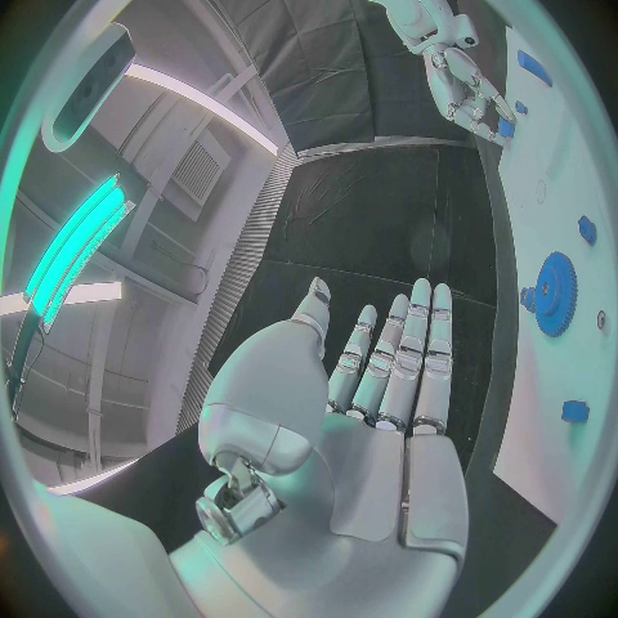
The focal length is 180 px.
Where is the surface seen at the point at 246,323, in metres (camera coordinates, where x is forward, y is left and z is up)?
(1.029, 0.397, -0.060)

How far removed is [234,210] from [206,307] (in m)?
0.88

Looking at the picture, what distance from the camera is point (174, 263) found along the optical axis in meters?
1.60

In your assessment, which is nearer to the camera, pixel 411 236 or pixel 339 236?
pixel 411 236

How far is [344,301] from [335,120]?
1010 millimetres

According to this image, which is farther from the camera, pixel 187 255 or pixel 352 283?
pixel 187 255

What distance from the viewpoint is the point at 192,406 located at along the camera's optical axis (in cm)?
114.3

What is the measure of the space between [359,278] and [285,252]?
0.51 m

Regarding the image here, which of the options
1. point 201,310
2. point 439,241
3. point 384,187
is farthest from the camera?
point 201,310

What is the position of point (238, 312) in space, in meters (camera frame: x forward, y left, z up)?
(1.100, 0.480, -0.003)

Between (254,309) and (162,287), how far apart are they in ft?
4.41

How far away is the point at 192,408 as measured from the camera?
3.727 ft

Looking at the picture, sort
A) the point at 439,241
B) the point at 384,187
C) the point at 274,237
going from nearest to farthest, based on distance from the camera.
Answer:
the point at 439,241, the point at 384,187, the point at 274,237

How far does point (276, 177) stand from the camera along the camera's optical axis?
4.655 ft

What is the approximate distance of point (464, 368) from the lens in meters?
0.46

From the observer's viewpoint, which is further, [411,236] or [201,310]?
[201,310]

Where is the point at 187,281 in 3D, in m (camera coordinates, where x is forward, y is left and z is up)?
(1.711, 1.431, 0.281)

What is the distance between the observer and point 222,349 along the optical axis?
1.07 meters

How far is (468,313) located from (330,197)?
0.88 m

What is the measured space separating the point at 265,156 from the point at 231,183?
0.51m

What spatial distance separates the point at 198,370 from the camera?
121.0 cm

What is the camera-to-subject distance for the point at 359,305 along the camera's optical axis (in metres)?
0.73

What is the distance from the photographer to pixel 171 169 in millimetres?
1231
